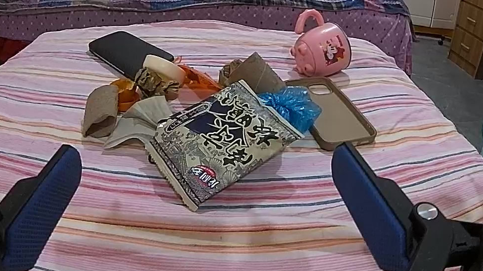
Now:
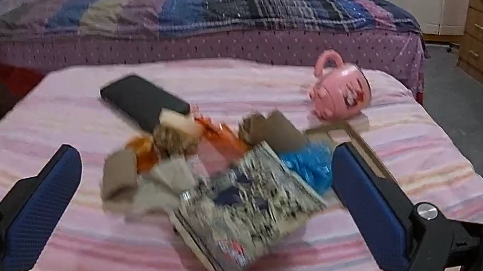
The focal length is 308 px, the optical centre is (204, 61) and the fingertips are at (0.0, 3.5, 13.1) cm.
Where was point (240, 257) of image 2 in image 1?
[212, 180]
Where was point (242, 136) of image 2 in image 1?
[222, 82]
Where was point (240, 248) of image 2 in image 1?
[212, 172]
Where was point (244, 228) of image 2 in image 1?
[217, 153]
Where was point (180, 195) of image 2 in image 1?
[156, 125]
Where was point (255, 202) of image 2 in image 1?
[229, 128]
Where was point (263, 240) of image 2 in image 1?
[235, 164]
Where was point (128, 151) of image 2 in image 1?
[109, 87]
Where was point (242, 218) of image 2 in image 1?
[215, 143]
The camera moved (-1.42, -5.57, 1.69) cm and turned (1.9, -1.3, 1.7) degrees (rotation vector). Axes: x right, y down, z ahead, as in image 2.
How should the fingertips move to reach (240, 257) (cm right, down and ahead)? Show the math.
Same point in image 1: (212, 180)
Lens distortion: too large to triangulate
Estimated depth ≈ 21.1 cm
Right of the camera ≈ 2.9 cm
Down from the camera ≈ 15.9 cm
From the fingertips = (right, down, depth) - fingertips = (2.9, 15.9, 21.1) - (0.0, 3.5, 13.1) = (2.9, 12.4, 8.0) cm
Would the fingertips close on that exact spot? no
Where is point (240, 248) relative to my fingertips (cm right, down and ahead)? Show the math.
Same point in image 1: (212, 172)
Lens distortion: too large to triangulate
Estimated depth ≈ 21.7 cm
Right of the camera ≈ 2.9 cm
Down from the camera ≈ 15.4 cm
From the fingertips = (right, down, depth) - fingertips = (2.9, 15.4, 21.7) - (0.0, 3.5, 13.1) = (2.9, 11.9, 8.6) cm
Would the fingertips close on that exact spot? no
